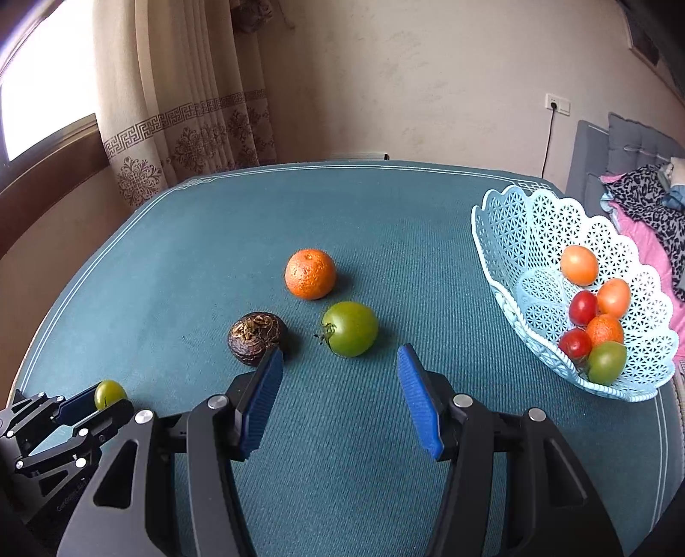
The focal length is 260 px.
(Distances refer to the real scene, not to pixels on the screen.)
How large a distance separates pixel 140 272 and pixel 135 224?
6.88 inches

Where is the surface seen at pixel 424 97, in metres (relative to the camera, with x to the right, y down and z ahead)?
(0.411, -0.894, 0.993)

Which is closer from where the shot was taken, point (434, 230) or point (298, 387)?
point (298, 387)

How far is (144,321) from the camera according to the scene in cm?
20.2

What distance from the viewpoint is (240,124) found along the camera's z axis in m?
0.863

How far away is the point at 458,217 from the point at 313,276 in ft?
0.635

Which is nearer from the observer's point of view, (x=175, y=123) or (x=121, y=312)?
(x=121, y=312)

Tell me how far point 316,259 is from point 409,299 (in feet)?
0.253

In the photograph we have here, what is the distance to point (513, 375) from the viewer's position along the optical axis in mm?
140

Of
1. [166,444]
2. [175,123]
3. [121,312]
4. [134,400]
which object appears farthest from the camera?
[175,123]

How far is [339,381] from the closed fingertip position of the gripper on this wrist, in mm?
37

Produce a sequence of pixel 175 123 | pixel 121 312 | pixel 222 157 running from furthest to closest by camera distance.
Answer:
pixel 222 157, pixel 175 123, pixel 121 312

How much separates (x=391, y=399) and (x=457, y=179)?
1.148 feet

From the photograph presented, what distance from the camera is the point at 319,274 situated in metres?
0.190

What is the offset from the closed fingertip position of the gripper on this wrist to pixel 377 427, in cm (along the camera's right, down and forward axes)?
(2.0, 4.5, 0.4)

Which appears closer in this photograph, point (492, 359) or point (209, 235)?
point (492, 359)

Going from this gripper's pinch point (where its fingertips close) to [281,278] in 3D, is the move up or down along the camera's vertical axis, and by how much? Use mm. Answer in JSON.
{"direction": "up", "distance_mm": 41}

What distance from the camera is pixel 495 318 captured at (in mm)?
175

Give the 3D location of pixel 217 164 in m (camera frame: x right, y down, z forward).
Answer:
(-0.424, -0.411, 0.778)

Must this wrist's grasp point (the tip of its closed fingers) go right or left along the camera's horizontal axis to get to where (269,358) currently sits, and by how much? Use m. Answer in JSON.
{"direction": "left", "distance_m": 0.031}

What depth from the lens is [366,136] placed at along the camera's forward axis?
1191 millimetres

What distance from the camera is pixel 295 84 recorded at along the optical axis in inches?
40.62

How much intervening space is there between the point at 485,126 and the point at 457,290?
1.309 meters

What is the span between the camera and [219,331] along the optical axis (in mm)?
191

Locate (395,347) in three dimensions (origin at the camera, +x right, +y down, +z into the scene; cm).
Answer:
(3.7, 4.3, 17.0)

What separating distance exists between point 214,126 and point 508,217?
929 mm

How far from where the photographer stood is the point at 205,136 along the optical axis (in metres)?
0.654
